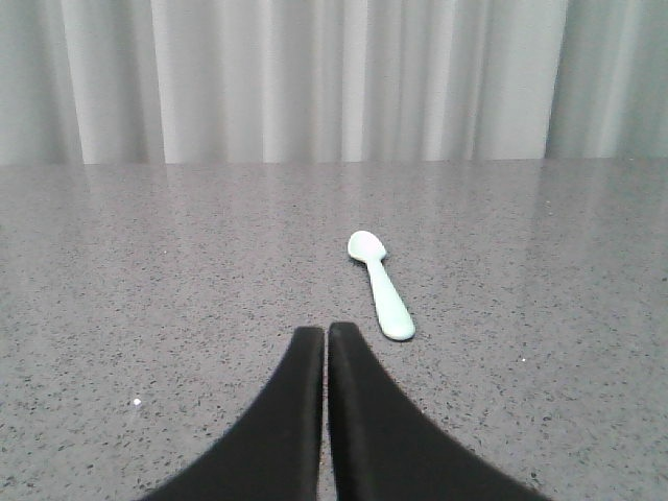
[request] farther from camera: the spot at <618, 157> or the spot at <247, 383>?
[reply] Of the spot at <618, 157> and the spot at <247, 383>, the more distant from the viewpoint is the spot at <618, 157>.
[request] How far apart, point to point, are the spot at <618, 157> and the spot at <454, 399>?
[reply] The spot at <454, 399> lies at a distance from the spot at <618, 157> of about 67.2 centimeters.
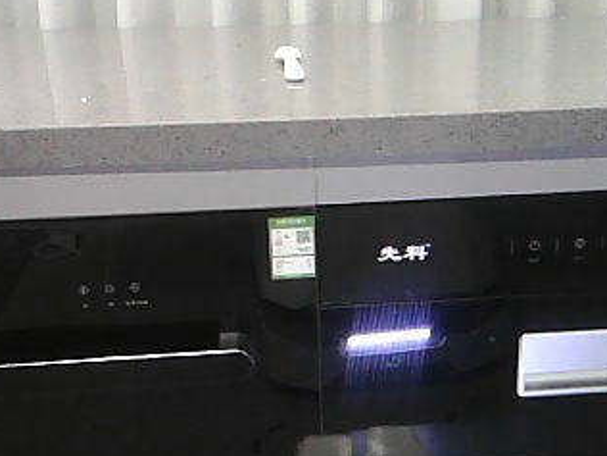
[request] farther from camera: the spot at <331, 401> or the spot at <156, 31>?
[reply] Of the spot at <331, 401> and the spot at <156, 31>, the more distant from the viewpoint is the spot at <156, 31>.
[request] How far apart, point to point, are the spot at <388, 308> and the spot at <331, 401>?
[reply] The spot at <331, 401> lies at a distance from the spot at <388, 308> of about 12.1 centimeters.
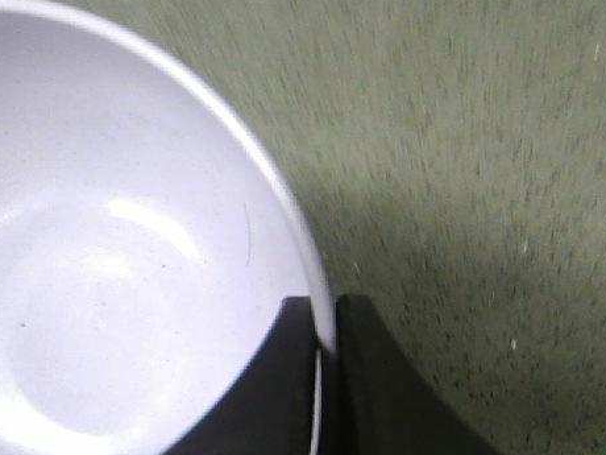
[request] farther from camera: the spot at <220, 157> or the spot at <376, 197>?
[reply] Of the spot at <220, 157> and the spot at <376, 197>, the more distant from the viewpoint is the spot at <376, 197>.
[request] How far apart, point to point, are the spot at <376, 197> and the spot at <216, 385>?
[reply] The spot at <216, 385> lies at a distance from the spot at <376, 197> of about 22.6 centimeters.
